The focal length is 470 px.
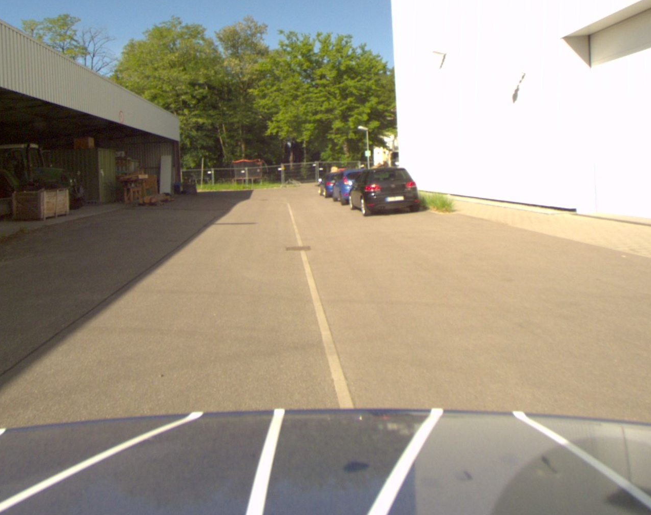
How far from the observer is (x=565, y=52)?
11.4m

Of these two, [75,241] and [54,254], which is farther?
[75,241]

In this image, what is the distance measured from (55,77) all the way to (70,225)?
15.8 feet

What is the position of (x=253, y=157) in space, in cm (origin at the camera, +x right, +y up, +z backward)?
(-898, 1219, -5501)

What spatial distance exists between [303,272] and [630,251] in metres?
5.36

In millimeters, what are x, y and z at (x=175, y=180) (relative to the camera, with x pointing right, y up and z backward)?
(-10990, 5504, -32208)

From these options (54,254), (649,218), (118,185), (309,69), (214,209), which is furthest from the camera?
(309,69)

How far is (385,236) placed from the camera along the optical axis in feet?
37.6

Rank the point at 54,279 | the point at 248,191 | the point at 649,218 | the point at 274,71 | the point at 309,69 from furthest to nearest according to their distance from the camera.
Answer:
the point at 309,69, the point at 274,71, the point at 248,191, the point at 649,218, the point at 54,279

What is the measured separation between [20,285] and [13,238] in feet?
19.4

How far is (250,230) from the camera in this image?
1325 centimetres

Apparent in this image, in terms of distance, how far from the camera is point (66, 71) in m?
14.3

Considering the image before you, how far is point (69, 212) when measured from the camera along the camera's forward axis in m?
16.6

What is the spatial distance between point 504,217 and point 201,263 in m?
8.60

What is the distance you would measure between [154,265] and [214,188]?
3455cm

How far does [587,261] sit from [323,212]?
11.4m

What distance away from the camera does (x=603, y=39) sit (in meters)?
11.0

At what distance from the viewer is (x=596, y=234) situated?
9.82 metres

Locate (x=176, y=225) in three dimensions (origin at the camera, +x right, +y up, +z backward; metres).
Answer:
(-4.73, 1.00, -14.19)

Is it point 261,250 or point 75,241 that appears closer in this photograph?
point 261,250

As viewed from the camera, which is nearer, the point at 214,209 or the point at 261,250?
the point at 261,250

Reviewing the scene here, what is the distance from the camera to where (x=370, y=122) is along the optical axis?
4454cm

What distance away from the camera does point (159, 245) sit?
10429 millimetres
